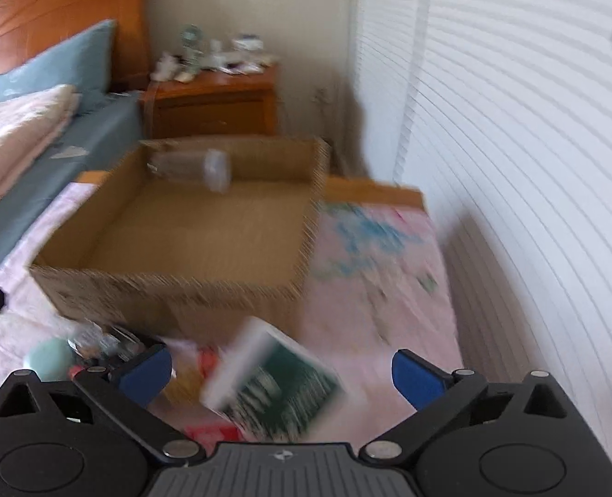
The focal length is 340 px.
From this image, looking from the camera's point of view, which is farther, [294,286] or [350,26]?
[350,26]

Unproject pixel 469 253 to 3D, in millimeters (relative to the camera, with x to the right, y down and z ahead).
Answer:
(251, 5, 490)

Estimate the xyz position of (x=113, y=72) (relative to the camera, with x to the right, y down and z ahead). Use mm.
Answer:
(-731, -707, 1076)

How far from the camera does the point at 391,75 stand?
846 millimetres

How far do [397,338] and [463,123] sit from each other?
37.6 cm

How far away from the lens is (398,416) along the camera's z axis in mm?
230

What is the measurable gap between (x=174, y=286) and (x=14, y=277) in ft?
0.979

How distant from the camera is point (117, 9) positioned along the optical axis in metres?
0.933

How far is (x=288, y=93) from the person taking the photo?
4.644 feet

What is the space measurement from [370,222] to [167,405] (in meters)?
0.289

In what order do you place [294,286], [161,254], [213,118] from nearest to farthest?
1. [294,286]
2. [161,254]
3. [213,118]

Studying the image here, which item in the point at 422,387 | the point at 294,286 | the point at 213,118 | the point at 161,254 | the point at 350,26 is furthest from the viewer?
the point at 350,26

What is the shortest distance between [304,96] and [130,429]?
1546mm

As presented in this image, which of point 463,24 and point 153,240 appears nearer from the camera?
point 153,240

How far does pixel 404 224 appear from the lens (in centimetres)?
39.8

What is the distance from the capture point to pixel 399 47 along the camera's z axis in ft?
2.470

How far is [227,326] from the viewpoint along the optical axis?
0.822 ft

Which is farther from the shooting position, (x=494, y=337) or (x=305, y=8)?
(x=305, y=8)

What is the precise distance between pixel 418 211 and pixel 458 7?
1.165ft

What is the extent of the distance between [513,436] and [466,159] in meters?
0.505

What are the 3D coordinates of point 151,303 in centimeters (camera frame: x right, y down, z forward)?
(-11.7, 4.1, 24.3)

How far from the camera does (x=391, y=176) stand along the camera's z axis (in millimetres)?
861

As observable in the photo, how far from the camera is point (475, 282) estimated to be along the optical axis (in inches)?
18.49
